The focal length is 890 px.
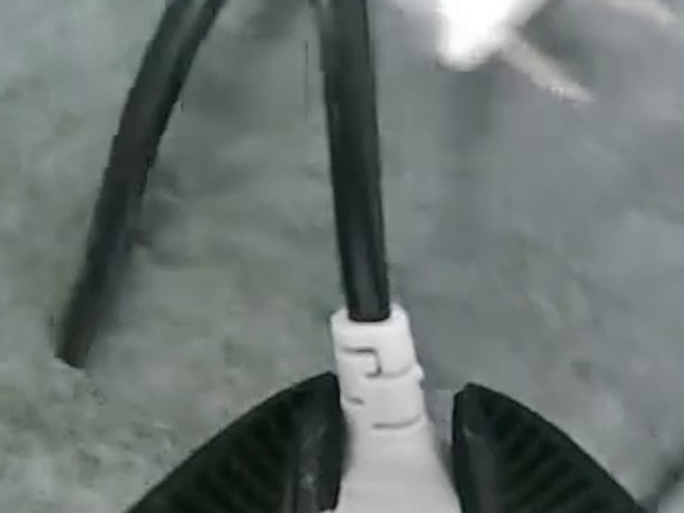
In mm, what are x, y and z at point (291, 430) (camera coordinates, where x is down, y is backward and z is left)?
(22, -115, 6)

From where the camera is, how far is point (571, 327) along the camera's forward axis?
0.133 m

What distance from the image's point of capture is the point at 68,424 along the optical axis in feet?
0.474

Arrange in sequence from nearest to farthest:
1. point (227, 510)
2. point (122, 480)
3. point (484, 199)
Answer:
point (227, 510) → point (484, 199) → point (122, 480)

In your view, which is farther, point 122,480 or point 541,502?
point 122,480

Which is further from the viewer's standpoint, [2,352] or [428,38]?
[2,352]

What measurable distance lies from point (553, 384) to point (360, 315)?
41 millimetres

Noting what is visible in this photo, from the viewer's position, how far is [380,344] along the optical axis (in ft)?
0.372

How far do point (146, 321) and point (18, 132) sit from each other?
1.24 inches

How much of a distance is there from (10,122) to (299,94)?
1.47 inches

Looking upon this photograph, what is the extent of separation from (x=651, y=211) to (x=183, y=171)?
0.066 meters

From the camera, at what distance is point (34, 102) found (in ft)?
0.399

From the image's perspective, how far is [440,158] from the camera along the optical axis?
122 mm

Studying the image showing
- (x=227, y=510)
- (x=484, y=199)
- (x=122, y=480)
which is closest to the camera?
(x=227, y=510)

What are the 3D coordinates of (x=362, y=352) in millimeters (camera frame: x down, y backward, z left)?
(12, -114, -3)

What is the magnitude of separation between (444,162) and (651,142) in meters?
0.029

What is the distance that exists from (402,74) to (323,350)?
0.044m

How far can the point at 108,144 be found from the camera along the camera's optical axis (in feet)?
0.405

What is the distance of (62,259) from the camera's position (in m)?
0.132

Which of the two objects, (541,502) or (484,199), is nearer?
(541,502)

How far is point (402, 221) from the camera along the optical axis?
0.416 feet

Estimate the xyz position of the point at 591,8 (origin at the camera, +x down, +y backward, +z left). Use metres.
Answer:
(-0.032, -0.112, -0.032)

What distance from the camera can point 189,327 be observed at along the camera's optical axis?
0.136 meters
